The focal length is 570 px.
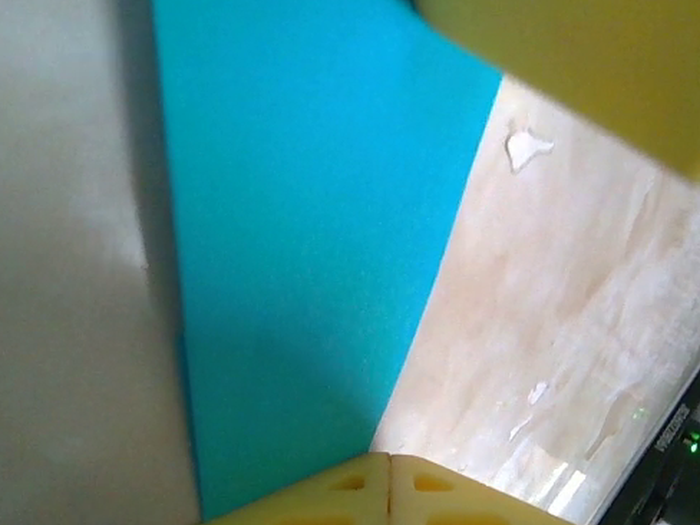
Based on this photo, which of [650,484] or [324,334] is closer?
[324,334]

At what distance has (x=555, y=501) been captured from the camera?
7.69 inches

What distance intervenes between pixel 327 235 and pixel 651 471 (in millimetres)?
322

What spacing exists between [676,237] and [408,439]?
0.456 feet

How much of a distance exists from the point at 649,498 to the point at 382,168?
1.098 feet

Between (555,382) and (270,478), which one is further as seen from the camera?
(555,382)

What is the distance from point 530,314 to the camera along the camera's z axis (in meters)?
0.12

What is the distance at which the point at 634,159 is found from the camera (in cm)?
13.1

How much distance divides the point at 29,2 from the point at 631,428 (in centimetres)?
27.6

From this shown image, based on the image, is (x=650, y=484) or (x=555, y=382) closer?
(x=555, y=382)

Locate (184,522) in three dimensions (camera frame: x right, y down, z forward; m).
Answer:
(-0.020, 0.031, 0.067)

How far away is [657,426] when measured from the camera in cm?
31.4

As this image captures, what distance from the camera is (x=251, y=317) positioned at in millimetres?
62

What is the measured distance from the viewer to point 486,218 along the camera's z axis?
0.09 meters

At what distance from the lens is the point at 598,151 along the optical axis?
0.374 ft

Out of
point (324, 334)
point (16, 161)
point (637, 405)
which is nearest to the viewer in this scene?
point (16, 161)

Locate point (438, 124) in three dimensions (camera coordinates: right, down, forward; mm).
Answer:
(11, -18, 73)

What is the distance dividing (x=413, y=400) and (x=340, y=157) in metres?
0.05

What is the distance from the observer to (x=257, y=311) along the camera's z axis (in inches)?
2.46

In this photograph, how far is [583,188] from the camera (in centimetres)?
11.5

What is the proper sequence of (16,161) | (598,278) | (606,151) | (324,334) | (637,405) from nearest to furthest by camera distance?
1. (16,161)
2. (324,334)
3. (606,151)
4. (598,278)
5. (637,405)

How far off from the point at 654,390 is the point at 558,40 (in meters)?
0.26

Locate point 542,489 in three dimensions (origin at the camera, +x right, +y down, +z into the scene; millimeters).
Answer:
(62, 74, 176)
